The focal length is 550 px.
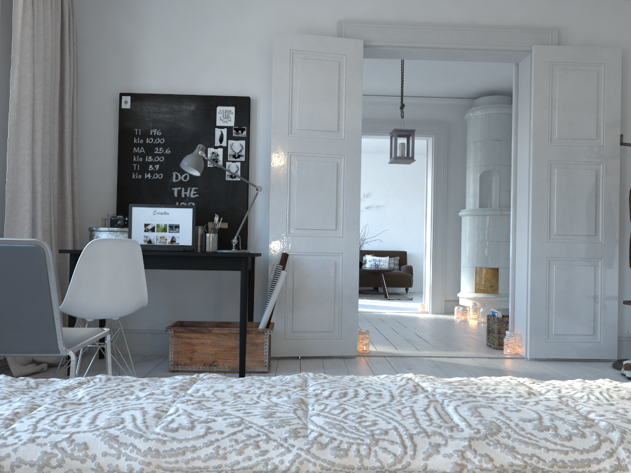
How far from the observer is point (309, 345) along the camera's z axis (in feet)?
12.9

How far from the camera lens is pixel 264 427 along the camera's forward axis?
1.73 feet

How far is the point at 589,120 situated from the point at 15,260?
3.94 m

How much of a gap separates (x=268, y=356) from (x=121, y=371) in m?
0.93

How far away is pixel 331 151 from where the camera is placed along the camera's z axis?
398cm

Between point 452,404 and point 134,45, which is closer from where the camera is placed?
point 452,404

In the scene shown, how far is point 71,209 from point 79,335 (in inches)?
78.5

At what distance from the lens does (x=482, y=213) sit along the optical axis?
259 inches

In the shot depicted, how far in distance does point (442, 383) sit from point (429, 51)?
390 centimetres

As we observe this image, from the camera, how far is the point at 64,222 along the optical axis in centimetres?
370

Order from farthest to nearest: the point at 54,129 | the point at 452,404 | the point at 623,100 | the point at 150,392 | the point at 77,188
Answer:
the point at 623,100
the point at 77,188
the point at 54,129
the point at 150,392
the point at 452,404

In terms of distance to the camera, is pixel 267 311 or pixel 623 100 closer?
pixel 267 311

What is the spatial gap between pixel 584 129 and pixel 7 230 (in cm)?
396

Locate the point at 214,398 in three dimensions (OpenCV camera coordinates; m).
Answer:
(-0.11, 0.17, 0.61)

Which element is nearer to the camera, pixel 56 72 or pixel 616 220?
pixel 56 72

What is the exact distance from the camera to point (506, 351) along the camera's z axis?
423 centimetres

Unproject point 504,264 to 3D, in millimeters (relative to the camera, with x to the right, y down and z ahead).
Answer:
(2273, 216, 6555)

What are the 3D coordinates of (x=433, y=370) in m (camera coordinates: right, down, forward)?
(0.79, 0.83, 3.65)

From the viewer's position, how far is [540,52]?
406 cm

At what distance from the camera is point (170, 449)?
0.50 metres

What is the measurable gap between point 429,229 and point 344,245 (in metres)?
3.46

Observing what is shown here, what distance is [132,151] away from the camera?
3981 millimetres

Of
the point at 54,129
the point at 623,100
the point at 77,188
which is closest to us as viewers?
the point at 54,129
